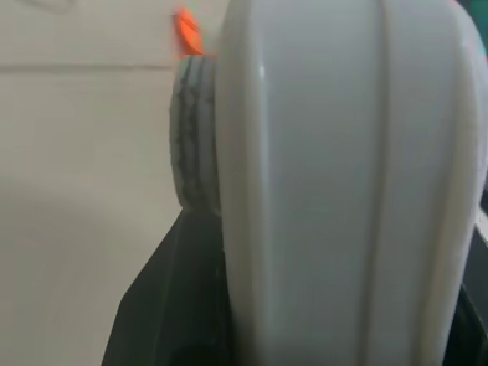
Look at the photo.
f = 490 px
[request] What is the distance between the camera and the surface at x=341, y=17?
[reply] 5.8 centimeters
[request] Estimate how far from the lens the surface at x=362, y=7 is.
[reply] 5.8 centimeters
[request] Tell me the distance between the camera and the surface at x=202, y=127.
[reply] 6.4 centimeters
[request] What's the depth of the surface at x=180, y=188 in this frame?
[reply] 6.8 centimeters
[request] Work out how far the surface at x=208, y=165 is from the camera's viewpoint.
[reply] 6.4 centimeters
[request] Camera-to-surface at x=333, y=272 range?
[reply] 5.5 centimeters
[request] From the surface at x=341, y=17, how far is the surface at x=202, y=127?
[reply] 2.2 centimeters
